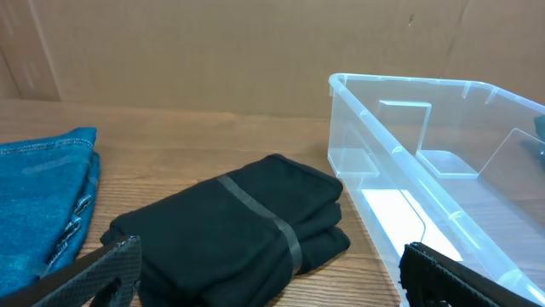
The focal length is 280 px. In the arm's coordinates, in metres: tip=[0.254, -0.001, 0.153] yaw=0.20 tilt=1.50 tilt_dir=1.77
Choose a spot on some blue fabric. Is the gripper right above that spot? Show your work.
Blue fabric: pixel (49, 165)
Where the gripper would land: below the image
Offset right in the image ≈ -0.258 m
Offset up in the image ≈ 0.207 m
Image right, in the arm's axes = (cos(yaw), sin(yaw)) = (cos(0.20), sin(0.20)) = (0.980, 0.199)
Image up, in the arm's axes = (-sin(yaw), cos(yaw)) = (-0.199, 0.980)
Move = offset right × image right + offset up × image up = -0.258 × (0.980, 0.199) + 0.207 × (-0.199, 0.980) = (-0.294, 0.152) m
New position = tip + move = (0.254, -0.001) + (-0.294, 0.152) = (-0.040, 0.151) m
Length of the move = √((-0.294)² + 0.152²) = 0.331 m
Lined up (within 0.02 m)? 0.331 ≥ 0.02, so no
